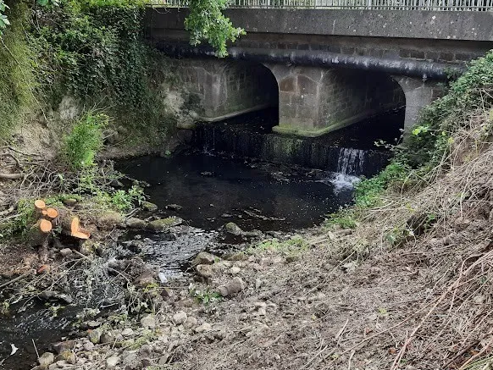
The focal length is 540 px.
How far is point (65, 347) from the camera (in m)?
5.711
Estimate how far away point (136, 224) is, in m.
9.141
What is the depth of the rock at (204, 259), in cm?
765.4
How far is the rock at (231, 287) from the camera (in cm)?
618.4
